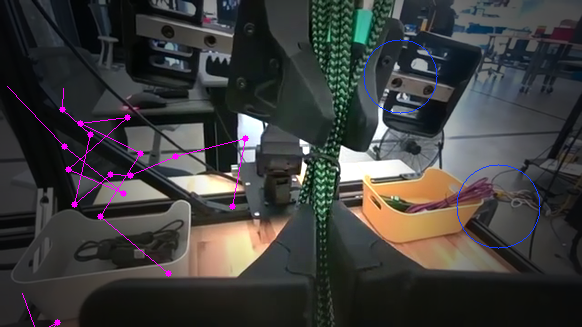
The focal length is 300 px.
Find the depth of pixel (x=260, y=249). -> Around 497 millimeters
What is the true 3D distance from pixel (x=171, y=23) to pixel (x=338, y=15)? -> Around 87 millimeters
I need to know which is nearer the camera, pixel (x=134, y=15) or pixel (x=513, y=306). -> Pixel (x=513, y=306)
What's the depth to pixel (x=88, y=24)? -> Around 4146 millimeters
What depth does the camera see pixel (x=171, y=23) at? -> Around 144 millimeters
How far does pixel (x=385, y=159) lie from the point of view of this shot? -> Around 2285 millimeters
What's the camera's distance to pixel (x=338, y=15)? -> Around 106 millimeters
